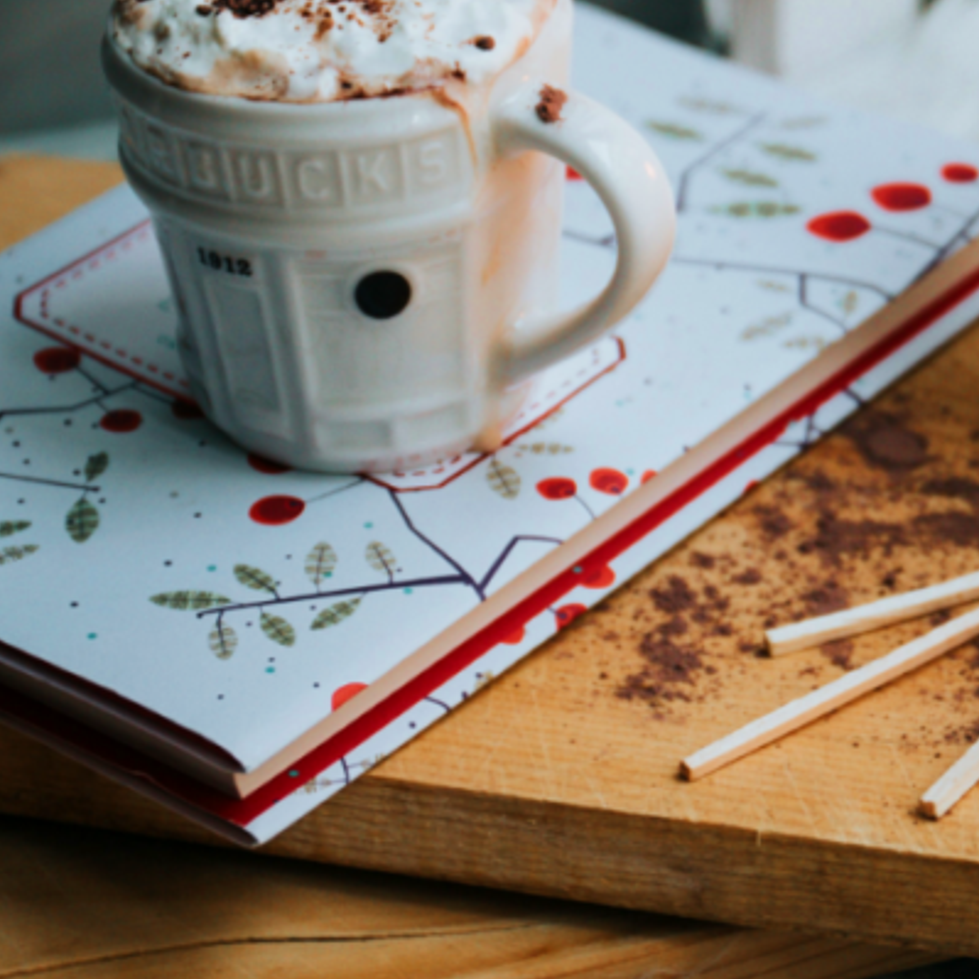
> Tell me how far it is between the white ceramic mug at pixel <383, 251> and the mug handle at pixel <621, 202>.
Roughly 3.8 centimetres in a straight line.
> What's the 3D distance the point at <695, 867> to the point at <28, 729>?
It's about 10.6 centimetres.
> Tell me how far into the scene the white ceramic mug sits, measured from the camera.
46.9 centimetres.
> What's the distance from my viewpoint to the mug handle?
Close to 47.2 centimetres.
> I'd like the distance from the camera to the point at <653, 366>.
It's about 53.8 centimetres away.
